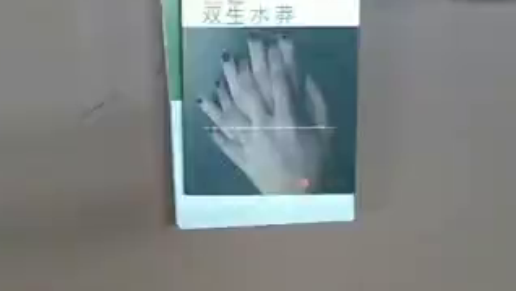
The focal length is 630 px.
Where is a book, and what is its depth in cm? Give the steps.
Position in the image: (271, 109)
Edge pixels: (170, 101), (356, 97)
Size in pixels = sqrt((356 - 170)^2 + (101 - 97)^2) = 186 px
True size: about 17.8 cm
Distance from the camera = focal length * true size / size in pixels = 630 * 17.8 / 186 = 60.3 cm
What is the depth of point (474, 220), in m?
0.668
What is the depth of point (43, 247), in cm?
65.7
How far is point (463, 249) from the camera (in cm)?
67.1
